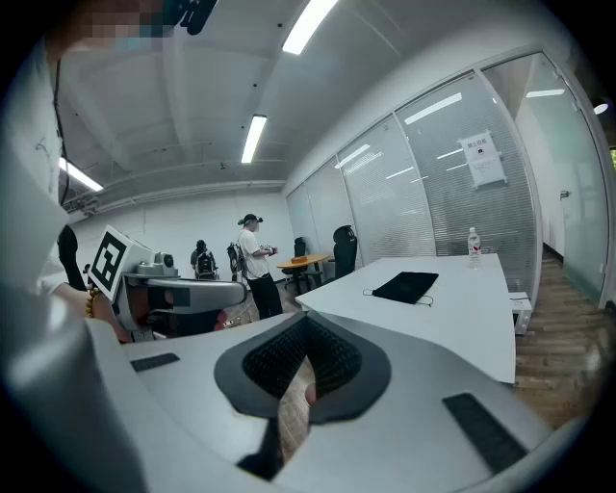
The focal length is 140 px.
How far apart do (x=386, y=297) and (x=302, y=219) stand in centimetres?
302.9

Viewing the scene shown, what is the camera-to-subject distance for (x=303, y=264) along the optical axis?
2.146 m

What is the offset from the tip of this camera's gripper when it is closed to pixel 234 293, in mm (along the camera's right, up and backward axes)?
(-72, -1, -32)

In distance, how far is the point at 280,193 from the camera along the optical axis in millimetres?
4053

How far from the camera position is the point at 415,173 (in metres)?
1.301

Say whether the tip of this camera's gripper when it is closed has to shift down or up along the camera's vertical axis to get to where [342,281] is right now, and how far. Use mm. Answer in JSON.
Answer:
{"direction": "down", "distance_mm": 230}

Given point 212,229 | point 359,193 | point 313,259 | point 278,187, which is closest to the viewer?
point 359,193

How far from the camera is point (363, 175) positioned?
1880 mm

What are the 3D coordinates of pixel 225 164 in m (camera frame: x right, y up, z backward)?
(-1.709, 1.600, -2.533)

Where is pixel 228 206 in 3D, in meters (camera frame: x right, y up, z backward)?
(-2.066, 0.915, -3.402)

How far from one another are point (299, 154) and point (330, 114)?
3.842 feet

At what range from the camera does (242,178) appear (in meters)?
3.473

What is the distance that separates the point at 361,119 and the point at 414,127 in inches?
31.57

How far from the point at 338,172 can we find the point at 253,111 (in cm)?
194.8

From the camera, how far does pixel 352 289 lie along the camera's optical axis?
0.831 m

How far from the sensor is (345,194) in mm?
2238

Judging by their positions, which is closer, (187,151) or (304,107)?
(304,107)

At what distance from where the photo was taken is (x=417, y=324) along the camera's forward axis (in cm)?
38.7

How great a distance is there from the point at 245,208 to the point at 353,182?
2802 millimetres

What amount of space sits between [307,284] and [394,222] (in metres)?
1.960

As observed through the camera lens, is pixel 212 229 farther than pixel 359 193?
Yes

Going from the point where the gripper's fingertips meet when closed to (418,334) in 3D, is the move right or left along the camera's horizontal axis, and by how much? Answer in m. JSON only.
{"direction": "right", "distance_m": 0.343}

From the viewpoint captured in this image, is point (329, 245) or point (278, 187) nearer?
point (329, 245)

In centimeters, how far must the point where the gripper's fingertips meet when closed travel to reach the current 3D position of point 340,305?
64.5

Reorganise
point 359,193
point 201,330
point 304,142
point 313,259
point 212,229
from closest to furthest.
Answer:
point 201,330, point 359,193, point 313,259, point 304,142, point 212,229

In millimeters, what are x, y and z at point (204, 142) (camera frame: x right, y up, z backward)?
(-2245, 2153, -2350)

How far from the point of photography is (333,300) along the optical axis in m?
0.740
